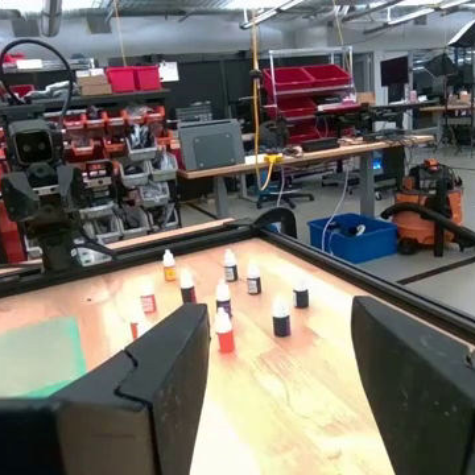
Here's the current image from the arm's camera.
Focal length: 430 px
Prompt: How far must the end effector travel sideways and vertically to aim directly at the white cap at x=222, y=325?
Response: left: 3.1 centimeters and down: 18.8 centimeters

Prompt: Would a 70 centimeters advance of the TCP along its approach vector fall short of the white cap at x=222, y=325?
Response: no

